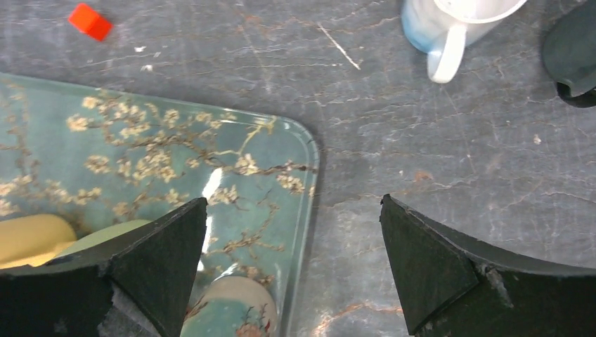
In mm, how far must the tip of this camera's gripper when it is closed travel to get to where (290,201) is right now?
186

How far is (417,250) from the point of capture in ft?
0.344

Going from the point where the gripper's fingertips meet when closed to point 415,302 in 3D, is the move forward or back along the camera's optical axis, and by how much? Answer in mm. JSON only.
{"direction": "back", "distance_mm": 42}

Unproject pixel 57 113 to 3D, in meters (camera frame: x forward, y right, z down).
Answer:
(0.358, -0.284, -0.067)

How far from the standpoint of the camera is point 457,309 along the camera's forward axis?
0.079 meters

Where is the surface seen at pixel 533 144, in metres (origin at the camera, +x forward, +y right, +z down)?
(0.316, 0.249, -0.027)

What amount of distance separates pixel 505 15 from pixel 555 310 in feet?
0.844

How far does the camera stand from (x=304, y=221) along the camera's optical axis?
1.052ft

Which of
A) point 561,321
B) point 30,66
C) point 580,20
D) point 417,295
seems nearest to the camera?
point 561,321

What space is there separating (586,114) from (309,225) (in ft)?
1.017

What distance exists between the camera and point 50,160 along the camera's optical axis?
358 mm

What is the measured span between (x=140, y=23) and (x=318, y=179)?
277 millimetres

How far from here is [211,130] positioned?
341mm

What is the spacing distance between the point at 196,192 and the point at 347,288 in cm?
20.0

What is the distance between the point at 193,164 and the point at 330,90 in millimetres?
174

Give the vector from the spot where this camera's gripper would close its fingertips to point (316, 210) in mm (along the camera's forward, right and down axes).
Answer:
(187, 24, 28)

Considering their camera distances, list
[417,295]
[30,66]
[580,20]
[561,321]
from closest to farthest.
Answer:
1. [561,321]
2. [417,295]
3. [580,20]
4. [30,66]

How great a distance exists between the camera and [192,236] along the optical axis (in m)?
0.127

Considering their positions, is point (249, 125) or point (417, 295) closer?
point (417, 295)

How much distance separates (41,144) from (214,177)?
21.7cm

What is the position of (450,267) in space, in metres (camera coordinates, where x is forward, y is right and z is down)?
(0.082, 0.042, 0.027)

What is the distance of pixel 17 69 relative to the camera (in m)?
0.367

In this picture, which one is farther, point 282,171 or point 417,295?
point 282,171

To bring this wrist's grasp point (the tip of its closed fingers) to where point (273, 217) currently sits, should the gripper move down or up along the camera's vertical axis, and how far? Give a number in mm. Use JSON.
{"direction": "down", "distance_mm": 37}

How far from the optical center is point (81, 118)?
0.355 meters

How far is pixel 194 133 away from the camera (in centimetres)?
34.3
